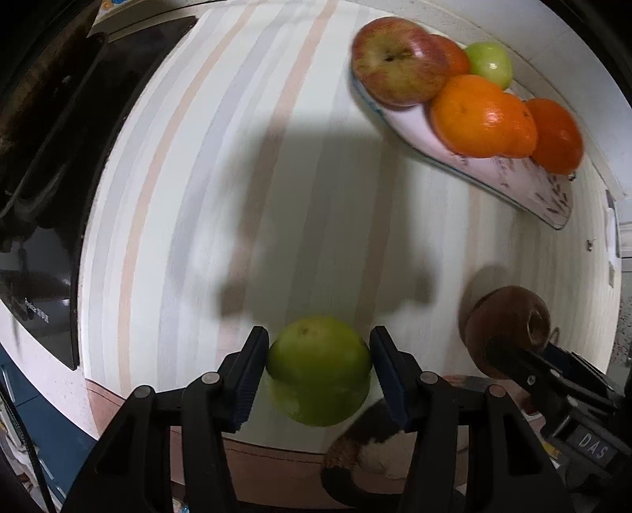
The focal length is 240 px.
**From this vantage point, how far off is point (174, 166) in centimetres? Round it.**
14 cm.

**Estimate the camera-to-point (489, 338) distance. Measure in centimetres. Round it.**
12 cm.

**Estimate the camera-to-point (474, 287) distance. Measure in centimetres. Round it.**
16 cm.

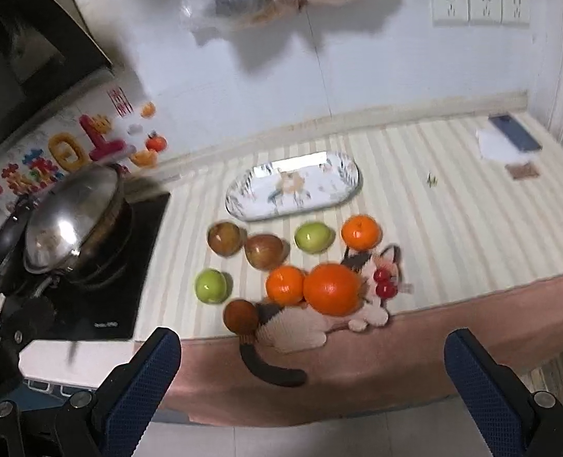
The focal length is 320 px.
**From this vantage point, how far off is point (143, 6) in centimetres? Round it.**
50 cm.

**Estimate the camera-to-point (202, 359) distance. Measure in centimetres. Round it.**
48 cm.

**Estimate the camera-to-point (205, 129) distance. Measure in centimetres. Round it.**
76 cm.

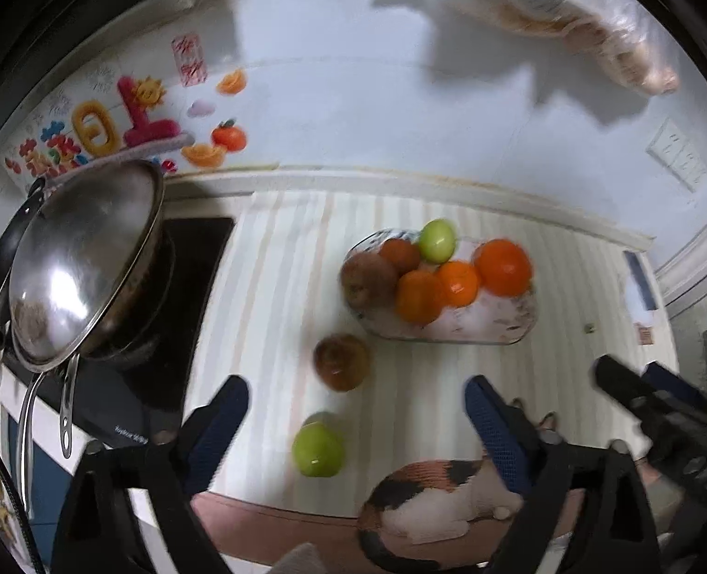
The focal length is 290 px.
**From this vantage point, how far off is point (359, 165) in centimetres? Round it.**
43 cm.

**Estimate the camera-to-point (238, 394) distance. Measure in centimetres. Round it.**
9 cm.

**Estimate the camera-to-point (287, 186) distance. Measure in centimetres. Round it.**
45 cm.

